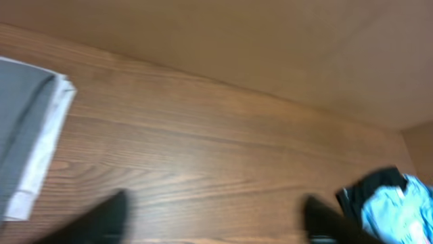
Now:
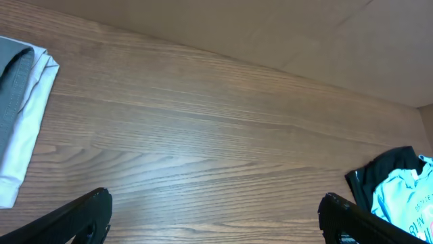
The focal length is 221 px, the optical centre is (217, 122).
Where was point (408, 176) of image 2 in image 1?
[394, 194]
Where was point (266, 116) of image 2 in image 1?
[260, 137]
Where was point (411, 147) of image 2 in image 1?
[395, 167]
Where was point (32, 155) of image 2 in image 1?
[47, 171]
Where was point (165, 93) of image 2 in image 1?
[168, 115]
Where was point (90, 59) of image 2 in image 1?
[102, 84]
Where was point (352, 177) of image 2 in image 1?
[341, 194]
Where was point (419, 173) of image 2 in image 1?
[403, 191]
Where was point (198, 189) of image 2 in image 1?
[198, 205]
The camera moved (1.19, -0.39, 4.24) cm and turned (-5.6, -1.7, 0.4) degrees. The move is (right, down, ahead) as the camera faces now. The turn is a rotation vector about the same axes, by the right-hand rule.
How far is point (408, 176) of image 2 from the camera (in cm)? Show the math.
Match in image 1: (394, 194)
Lens distortion: small
Without the rotation = (394, 194) rotated by (5.6, 1.7, -0.4) degrees = (401, 171)
Shift in x = 401 - 408 = -7 px, too small to triangulate
Depth ≈ 65.1 cm
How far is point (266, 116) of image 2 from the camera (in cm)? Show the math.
Match in image 1: (260, 137)
Lens distortion: small
Without the rotation = (260, 137) rotated by (5.6, 1.7, -0.4) degrees = (267, 115)
Shift in x = 267 - 266 = 1 px, too small to triangulate
Depth ≈ 53.7 cm
